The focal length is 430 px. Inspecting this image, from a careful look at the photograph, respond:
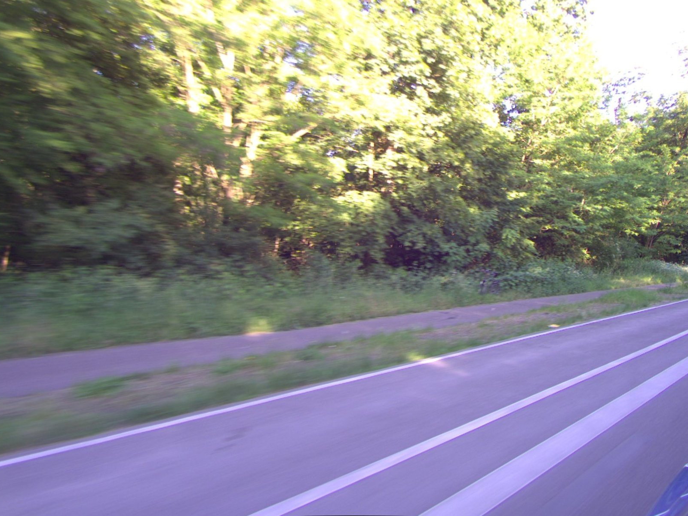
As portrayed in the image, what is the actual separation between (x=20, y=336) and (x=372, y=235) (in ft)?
31.9

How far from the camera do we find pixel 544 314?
1146 cm

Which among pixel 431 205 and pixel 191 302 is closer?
pixel 191 302

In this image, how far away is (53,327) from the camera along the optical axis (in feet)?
23.9

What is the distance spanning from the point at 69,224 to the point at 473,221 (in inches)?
495

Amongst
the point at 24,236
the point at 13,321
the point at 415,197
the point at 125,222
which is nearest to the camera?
the point at 13,321

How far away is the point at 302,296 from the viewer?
1040cm

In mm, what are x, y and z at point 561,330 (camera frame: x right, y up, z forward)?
(4472, -1424, 8673)

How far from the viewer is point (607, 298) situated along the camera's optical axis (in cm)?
1504

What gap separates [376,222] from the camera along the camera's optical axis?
47.2ft

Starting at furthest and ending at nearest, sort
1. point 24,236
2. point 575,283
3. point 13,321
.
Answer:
point 575,283, point 24,236, point 13,321

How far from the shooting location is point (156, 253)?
10954mm

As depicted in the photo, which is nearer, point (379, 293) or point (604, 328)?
point (604, 328)

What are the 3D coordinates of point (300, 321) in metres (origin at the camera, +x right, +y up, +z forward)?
(-0.97, -1.39, 9.71)

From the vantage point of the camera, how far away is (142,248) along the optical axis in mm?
10456

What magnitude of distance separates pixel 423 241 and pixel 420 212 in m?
4.35

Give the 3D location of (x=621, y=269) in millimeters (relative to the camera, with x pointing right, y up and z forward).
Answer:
(16907, -689, 25523)

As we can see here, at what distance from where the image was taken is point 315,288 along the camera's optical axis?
36.0 ft

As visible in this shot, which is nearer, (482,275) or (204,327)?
(204,327)

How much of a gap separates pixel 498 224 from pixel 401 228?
176 inches

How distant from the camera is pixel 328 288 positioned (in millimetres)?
10967

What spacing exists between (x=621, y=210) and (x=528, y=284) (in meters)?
10.6

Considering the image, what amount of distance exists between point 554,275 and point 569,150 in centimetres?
692
